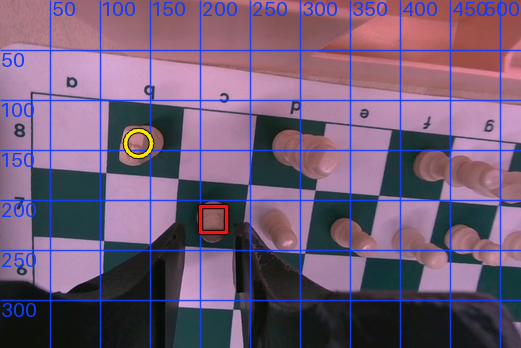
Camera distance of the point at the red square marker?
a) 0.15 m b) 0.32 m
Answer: a)
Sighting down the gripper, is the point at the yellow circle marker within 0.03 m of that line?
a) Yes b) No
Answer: b)
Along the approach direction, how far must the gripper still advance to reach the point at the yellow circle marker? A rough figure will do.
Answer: 0.01 m
